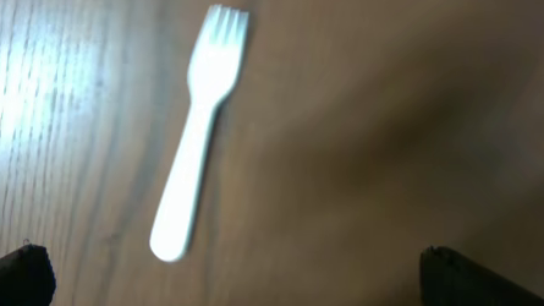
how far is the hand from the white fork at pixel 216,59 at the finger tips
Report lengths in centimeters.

16.2 cm.

